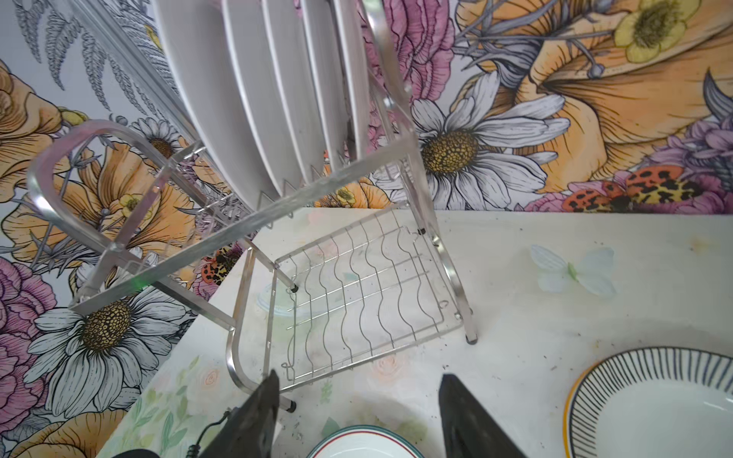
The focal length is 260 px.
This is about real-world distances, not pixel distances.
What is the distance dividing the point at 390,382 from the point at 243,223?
32.8 cm

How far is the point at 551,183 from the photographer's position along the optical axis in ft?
1.427

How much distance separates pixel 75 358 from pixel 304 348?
0.498 m

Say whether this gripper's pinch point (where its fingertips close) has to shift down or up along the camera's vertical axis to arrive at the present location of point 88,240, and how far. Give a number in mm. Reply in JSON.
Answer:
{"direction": "up", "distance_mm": 53}

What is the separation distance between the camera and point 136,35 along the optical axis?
54.3cm

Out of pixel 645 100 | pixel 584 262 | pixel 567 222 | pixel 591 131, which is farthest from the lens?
pixel 567 222

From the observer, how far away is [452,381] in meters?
0.085

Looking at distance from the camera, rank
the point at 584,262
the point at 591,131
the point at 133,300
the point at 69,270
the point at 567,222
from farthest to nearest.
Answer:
the point at 133,300, the point at 69,270, the point at 567,222, the point at 584,262, the point at 591,131

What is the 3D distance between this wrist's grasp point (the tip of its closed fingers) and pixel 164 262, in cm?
17.0

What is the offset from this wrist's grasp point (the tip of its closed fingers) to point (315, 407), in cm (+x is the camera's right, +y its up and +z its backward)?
(-7.0, -19.8, -32.0)

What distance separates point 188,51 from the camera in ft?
0.501

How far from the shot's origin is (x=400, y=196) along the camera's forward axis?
59.9 centimetres

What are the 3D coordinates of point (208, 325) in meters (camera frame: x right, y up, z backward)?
(-0.374, -0.192, -0.637)

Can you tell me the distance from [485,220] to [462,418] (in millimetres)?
491

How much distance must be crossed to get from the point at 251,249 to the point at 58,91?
0.476 meters

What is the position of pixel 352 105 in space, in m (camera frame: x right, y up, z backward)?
(-0.004, 0.090, -0.180)

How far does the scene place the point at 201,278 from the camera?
2.438 feet

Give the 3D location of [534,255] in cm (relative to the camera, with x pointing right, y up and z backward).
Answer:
(28.8, -2.0, -42.2)

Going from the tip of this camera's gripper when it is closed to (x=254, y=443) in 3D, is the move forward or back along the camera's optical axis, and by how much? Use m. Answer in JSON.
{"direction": "back", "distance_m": 0.026}

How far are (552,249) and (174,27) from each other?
51.4 centimetres

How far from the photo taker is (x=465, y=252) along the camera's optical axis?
0.476m

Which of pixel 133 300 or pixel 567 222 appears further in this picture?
pixel 133 300

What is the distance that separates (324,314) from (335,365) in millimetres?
101

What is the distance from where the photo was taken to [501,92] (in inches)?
14.38

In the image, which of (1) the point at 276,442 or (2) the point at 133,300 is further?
(2) the point at 133,300

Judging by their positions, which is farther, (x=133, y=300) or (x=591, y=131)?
(x=133, y=300)

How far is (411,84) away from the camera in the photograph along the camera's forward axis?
40.5 centimetres
